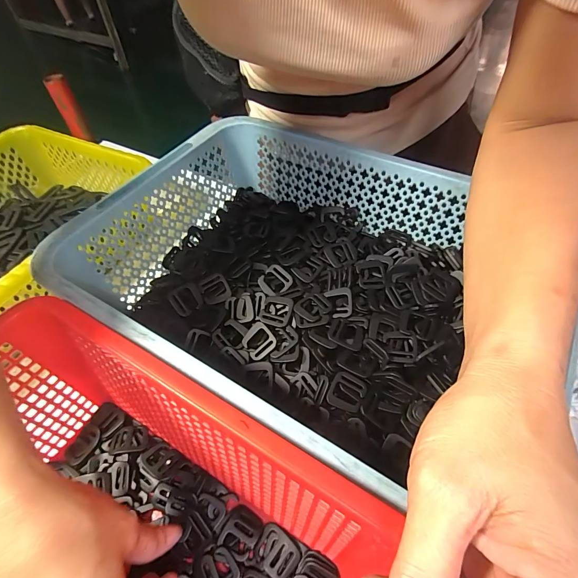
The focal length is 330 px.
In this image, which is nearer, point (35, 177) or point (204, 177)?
point (204, 177)

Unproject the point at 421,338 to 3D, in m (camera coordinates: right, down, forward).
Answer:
(0.114, 0.043, 0.286)

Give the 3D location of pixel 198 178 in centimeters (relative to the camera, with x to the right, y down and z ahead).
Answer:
(-10.4, -12.6, 38.9)

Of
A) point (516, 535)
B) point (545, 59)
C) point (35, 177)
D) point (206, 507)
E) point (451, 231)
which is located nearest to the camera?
point (516, 535)

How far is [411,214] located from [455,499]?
1.015ft

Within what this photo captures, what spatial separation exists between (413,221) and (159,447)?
334 mm

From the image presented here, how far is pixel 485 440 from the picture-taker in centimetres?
11.0

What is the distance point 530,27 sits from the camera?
0.195m

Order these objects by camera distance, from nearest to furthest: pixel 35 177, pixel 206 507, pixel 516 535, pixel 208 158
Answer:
pixel 516 535
pixel 206 507
pixel 208 158
pixel 35 177

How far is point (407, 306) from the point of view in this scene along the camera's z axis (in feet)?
1.031

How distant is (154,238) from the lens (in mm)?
470

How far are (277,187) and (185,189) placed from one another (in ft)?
0.386

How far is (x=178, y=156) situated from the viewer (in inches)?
14.27

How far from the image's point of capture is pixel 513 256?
0.564 feet

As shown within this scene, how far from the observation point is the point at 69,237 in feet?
0.944

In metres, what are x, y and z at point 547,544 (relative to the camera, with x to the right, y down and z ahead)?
(0.073, 0.072, 0.090)

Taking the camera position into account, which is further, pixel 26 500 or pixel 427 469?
pixel 26 500

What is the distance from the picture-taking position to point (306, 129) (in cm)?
38.6

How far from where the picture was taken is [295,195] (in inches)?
16.94

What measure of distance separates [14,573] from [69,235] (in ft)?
0.778

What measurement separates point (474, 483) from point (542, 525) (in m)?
0.018

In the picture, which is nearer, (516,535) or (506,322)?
(516,535)

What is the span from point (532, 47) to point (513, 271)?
0.134m
